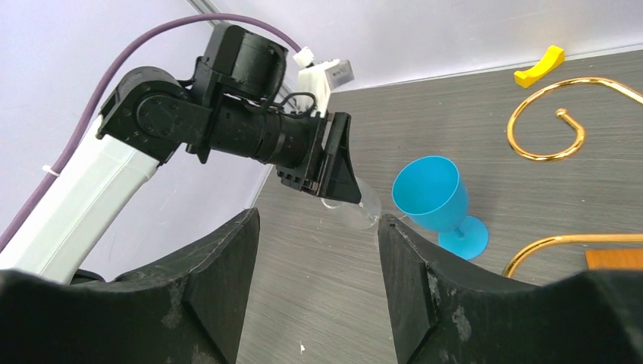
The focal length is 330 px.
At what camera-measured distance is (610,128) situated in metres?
0.465

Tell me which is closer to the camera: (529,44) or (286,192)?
(529,44)

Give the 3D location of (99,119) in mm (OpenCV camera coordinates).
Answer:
(-190, -54, 276)

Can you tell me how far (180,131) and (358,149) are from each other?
1.659 ft

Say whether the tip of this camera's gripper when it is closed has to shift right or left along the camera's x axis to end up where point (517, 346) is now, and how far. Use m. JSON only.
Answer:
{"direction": "right", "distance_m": 0.032}

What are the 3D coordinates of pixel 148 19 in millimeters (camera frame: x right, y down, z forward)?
(-386, -360, 715)

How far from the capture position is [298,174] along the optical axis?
37.3 cm

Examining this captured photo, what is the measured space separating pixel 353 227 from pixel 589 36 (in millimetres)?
510

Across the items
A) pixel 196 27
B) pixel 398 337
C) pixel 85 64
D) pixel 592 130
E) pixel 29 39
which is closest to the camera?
pixel 398 337

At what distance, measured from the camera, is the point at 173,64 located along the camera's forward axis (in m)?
0.764

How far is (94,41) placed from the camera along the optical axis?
2.114 feet

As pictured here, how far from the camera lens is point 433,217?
1.257 ft

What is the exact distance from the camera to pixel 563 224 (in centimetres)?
43.9

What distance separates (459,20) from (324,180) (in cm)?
44.6

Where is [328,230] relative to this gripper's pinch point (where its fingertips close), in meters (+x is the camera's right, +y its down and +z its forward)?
(0.014, 0.081, 0.519)

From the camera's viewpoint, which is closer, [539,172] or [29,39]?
[539,172]

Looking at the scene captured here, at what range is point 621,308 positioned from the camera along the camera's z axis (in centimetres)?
3.3

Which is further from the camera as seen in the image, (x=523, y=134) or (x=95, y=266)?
(x=95, y=266)

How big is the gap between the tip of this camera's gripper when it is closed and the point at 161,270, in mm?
78

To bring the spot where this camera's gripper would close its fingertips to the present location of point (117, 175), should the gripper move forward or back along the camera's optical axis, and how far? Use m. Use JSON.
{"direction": "forward", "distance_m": 0.127}

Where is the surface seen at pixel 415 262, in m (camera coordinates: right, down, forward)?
(0.025, 0.022, 0.089)

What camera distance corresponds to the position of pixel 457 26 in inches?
23.90

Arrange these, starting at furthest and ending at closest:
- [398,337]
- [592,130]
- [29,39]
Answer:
[29,39] > [592,130] > [398,337]

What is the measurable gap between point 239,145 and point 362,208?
11.87 inches

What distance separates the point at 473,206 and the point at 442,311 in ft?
1.640

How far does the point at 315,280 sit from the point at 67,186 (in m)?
0.447

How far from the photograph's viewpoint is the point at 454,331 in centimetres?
6.4
